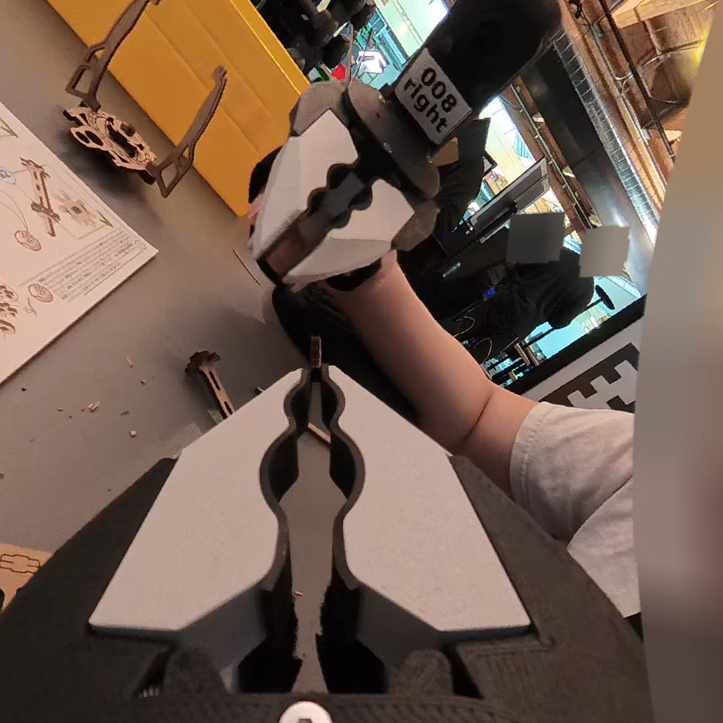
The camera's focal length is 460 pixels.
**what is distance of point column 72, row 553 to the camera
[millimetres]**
Approximately 68 mm.

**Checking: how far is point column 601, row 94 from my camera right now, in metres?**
5.613 m, roughly.

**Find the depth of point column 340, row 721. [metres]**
Point column 340, row 721 sits about 0.047 m away.

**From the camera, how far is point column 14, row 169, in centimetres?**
Roughly 20.2 cm from the viewpoint.

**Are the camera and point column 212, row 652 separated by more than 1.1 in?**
yep

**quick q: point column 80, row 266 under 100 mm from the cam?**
nope

